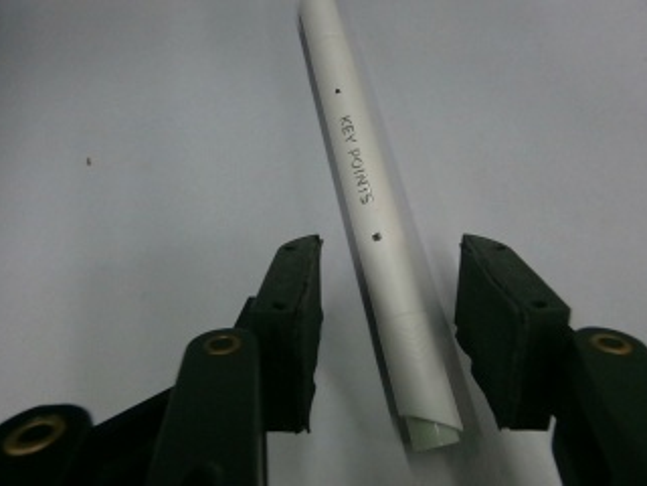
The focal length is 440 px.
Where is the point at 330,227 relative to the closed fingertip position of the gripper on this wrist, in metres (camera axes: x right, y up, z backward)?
(-0.014, 0.011, -0.012)

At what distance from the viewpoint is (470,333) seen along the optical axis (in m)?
0.090

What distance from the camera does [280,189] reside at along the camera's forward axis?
12.9 centimetres

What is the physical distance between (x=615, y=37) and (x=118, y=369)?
0.626 ft

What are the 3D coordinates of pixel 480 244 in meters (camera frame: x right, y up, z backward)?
(0.031, 0.000, -0.085)

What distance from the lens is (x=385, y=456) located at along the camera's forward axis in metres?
0.097

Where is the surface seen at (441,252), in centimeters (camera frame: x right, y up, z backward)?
(3.2, -0.2, -11.8)

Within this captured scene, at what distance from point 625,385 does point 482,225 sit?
70 mm

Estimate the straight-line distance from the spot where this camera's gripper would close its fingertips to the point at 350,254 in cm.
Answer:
1.2

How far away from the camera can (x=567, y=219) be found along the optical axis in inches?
4.72

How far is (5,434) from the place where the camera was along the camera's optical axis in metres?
0.056

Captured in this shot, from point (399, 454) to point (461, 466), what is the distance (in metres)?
0.014

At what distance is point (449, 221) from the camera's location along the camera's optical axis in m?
0.122

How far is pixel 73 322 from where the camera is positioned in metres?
0.115

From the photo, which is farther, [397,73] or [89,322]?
[397,73]

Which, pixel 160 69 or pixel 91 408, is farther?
pixel 160 69

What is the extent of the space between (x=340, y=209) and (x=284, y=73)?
0.184 feet

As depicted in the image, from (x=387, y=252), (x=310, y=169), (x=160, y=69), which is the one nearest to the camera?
(x=387, y=252)

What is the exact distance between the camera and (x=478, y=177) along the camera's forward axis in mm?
128

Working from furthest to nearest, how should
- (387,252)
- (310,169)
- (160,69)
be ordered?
(160,69), (310,169), (387,252)

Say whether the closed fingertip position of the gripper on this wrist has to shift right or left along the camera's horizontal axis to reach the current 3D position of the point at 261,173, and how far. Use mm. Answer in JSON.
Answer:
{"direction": "left", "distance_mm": 35}

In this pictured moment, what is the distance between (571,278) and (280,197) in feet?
0.272

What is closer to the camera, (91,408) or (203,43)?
(91,408)

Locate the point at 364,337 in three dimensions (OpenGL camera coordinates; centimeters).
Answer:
(1.0, -2.3, -10.9)

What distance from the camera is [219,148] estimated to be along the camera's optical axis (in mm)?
137

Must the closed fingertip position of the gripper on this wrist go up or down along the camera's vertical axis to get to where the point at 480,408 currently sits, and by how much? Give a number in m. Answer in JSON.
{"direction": "down", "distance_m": 0.032}

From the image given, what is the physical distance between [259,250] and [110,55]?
0.309 feet
